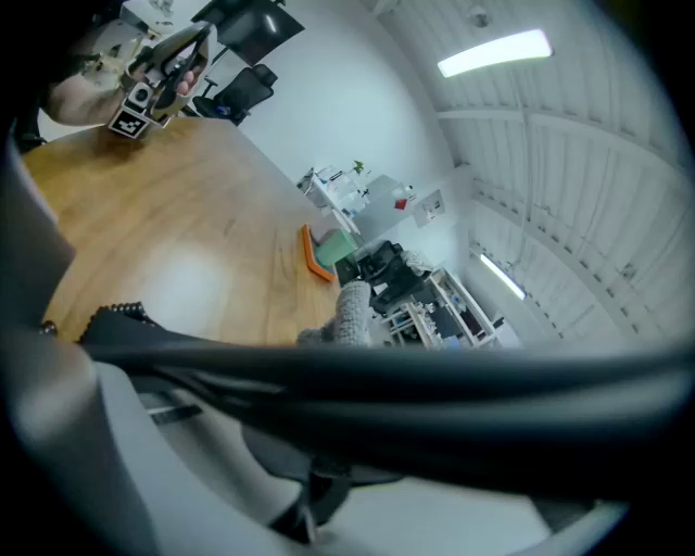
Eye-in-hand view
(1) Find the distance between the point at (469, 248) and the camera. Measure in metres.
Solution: 3.822 m
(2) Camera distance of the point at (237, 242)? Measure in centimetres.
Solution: 24.0 cm
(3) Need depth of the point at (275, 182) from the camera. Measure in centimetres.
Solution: 51.7 cm
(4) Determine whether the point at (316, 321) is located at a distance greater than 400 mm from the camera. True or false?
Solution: False
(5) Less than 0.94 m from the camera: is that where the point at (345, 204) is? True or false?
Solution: False
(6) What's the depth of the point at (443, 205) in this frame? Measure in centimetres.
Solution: 288.2 cm
